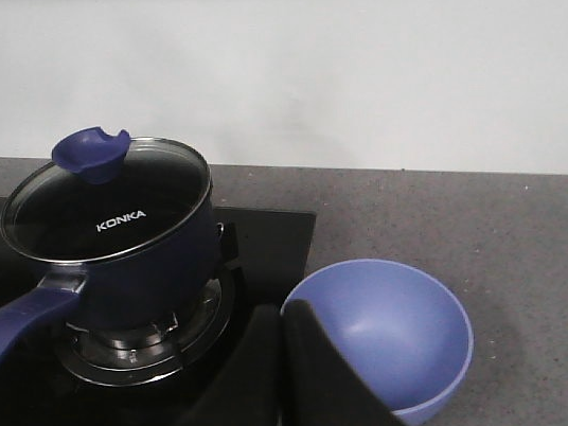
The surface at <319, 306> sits 46 centimeters from the camera.
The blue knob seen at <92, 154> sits 41 centimeters from the camera.
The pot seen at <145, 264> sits 39 centimeters from the camera.
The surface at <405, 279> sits 45 centimeters from the camera.
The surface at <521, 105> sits 61 centimeters from the camera.
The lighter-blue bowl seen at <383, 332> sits 47 centimeters from the camera.
